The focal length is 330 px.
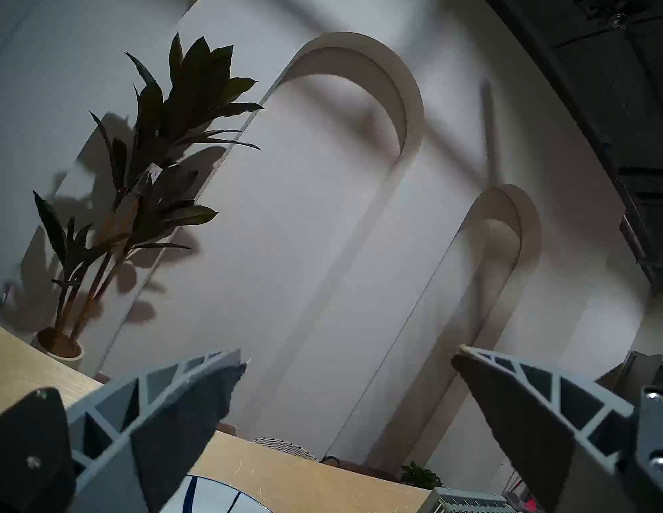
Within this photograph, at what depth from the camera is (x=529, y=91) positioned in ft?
6.46

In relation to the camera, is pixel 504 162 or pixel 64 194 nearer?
pixel 64 194

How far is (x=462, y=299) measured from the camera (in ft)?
7.32

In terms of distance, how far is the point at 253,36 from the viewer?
1.37 meters

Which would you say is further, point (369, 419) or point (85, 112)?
point (369, 419)

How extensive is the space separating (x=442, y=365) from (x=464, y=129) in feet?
5.24

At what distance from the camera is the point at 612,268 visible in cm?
291.9

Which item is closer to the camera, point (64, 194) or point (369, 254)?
point (64, 194)

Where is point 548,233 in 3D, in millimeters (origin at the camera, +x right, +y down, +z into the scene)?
(1580, -172, 2186)

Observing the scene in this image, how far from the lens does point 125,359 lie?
5.112 feet

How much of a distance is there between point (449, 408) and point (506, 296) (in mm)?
916

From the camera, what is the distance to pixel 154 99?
42.07 inches

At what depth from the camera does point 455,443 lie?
2134 mm

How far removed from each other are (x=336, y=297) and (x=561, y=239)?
1.84 metres

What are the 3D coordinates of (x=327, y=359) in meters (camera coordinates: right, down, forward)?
(-0.025, 0.545, 1.705)

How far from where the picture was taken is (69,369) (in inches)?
14.91

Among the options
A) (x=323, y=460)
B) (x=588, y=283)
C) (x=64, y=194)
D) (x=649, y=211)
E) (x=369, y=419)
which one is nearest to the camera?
(x=64, y=194)

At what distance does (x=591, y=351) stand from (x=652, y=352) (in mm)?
1137

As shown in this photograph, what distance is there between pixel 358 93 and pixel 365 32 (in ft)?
1.05

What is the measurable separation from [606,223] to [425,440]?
238.4cm

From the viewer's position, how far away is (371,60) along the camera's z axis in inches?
69.62

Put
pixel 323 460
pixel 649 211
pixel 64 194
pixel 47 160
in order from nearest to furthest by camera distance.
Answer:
1. pixel 64 194
2. pixel 47 160
3. pixel 323 460
4. pixel 649 211

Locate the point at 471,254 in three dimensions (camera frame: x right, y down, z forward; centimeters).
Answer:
(97.7, -1.8, 220.3)
